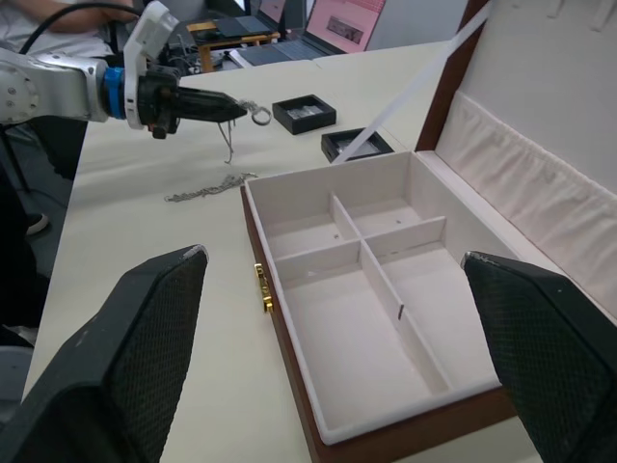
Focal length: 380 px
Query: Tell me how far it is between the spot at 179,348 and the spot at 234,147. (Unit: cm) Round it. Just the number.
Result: 43
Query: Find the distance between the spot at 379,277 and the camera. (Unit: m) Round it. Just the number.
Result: 0.28
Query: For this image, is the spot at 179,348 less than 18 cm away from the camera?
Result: yes
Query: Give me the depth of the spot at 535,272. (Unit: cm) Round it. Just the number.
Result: 8
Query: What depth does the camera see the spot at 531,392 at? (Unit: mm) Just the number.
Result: 75
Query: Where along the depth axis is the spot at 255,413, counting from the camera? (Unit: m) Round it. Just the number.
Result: 0.24
